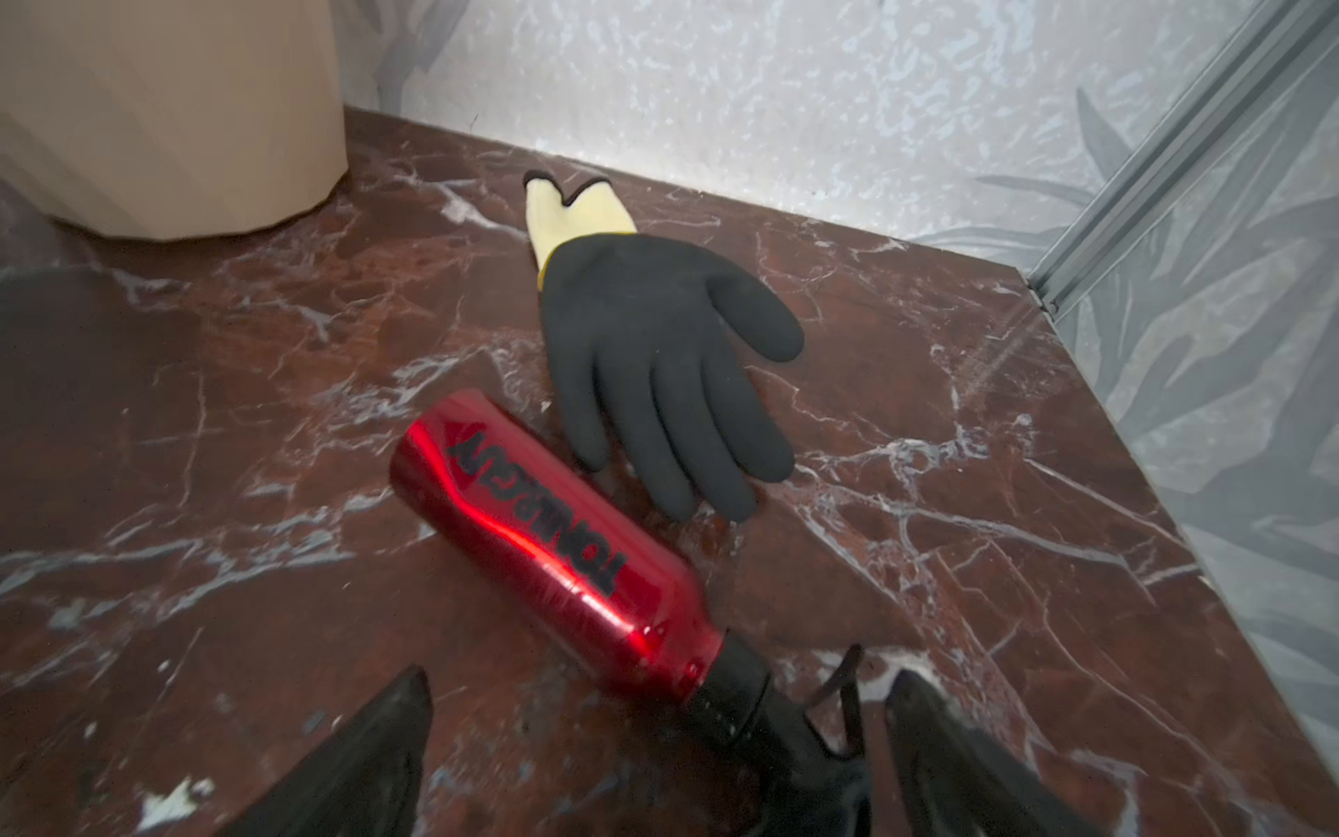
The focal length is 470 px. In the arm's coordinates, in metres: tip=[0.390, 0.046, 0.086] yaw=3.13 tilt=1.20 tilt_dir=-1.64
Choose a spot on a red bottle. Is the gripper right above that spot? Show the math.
Red bottle: pixel (550, 537)
Where the gripper would land: (621, 757)
Gap right in the image ≈ -0.030 m
Gap up in the image ≈ 0.046 m
Image right, in the arm's axes = (cos(yaw), sin(yaw)) = (cos(3.13), sin(3.13)) = (-1.000, 0.012)
Image up, in the arm's axes = (-sin(yaw), cos(yaw)) = (-0.012, -1.000)
Move = gap right × image right + gap up × image up = -0.030 × (-1.000, 0.012) + 0.046 × (-0.012, -1.000) = (0.029, -0.046) m
Target = tip + move = (0.390, 0.046) + (0.029, -0.046) = (0.419, 0.000) m
Length of the move = √(0.029² + (-0.046)²) = 0.054 m
Lined up (within 0.02 m)? 0.054 ≥ 0.02, so no
